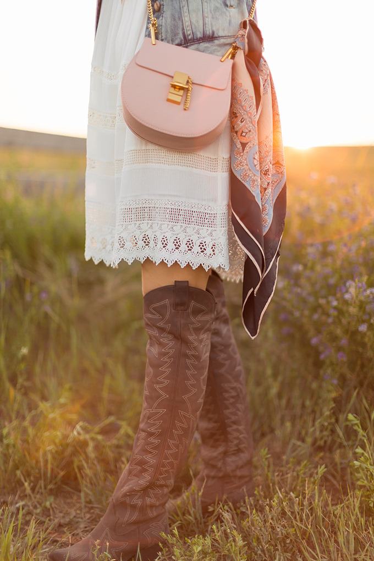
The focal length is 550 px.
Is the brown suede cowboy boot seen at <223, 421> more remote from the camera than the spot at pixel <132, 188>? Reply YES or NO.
YES
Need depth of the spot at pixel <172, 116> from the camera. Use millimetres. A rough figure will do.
Approx. 1012 mm
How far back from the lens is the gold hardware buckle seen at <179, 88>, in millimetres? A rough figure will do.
Approx. 1028 mm
